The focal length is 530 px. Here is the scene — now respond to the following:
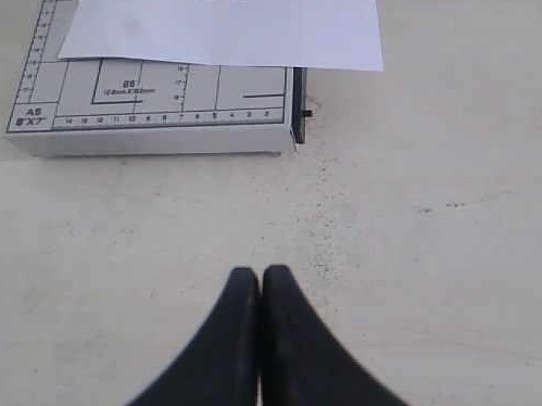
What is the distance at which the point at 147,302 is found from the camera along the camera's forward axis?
0.306 metres

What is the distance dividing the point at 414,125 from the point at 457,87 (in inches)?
1.40

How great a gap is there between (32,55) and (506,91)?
0.292 m

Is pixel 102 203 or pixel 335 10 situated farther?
pixel 102 203

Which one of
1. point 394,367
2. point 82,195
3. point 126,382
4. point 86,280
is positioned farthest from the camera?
point 82,195

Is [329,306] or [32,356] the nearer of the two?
[329,306]

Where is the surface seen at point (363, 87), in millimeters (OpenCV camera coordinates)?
(57, -72, 328)

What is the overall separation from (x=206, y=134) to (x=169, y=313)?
10.1 cm

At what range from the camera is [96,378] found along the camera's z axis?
0.971ft

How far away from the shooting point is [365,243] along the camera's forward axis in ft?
0.966

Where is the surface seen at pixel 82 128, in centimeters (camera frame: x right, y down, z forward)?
(-11.0, -4.3, 30.9)

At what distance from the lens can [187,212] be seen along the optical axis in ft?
1.050

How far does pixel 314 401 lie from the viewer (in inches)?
2.77

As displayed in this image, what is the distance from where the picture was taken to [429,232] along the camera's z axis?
0.290 m

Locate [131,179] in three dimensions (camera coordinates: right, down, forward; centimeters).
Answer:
(-8.7, -1.5, 33.5)

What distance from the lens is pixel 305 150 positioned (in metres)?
0.320

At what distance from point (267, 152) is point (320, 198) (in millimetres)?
44

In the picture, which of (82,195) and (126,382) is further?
(82,195)

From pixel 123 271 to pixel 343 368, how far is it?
0.254 meters

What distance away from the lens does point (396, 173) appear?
0.305 m

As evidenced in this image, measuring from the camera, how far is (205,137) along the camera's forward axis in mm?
304

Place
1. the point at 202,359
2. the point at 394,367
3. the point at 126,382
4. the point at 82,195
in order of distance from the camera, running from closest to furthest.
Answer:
1. the point at 202,359
2. the point at 394,367
3. the point at 126,382
4. the point at 82,195

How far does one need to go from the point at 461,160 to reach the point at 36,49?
0.886 feet
